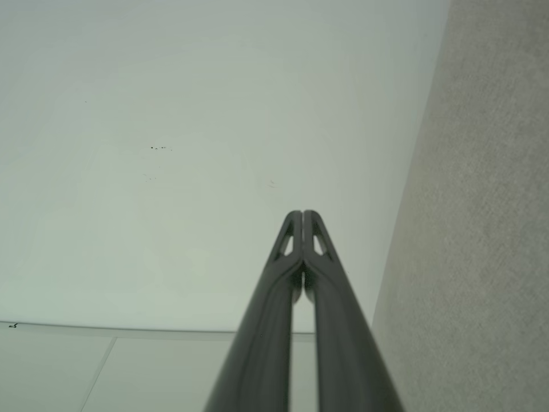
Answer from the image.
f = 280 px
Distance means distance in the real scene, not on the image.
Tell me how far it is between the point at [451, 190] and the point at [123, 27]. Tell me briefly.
It's about 60.1 cm.
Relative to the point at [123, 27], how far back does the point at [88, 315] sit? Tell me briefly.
It's 58.5 cm farther away.
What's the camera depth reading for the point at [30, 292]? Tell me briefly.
Looks like 105.7 cm.
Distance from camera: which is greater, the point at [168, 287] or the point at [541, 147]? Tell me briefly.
The point at [168, 287], it's more distant.
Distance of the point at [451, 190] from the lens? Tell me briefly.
25.3 cm or so.
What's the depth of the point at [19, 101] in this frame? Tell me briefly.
I'd say 62.9 cm.
